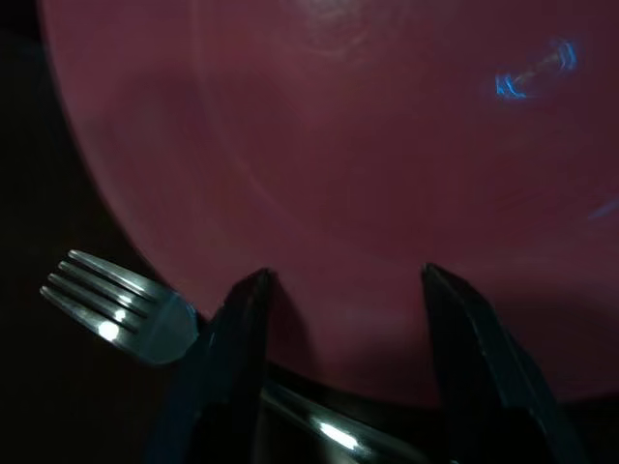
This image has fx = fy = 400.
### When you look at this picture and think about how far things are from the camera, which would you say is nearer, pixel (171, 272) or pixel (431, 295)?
That's pixel (431, 295).

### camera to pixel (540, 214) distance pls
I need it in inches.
Roughly 4.1 in from the viewpoint.

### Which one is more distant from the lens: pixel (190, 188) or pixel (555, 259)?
Farther: pixel (190, 188)

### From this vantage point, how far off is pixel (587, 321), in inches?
Pixel (587, 321) sits about 3.5 in away.

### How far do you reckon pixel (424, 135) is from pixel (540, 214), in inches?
Somewhere around 1.5 in.

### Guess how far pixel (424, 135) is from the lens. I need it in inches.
The camera is 4.6 in from pixel (424, 135).

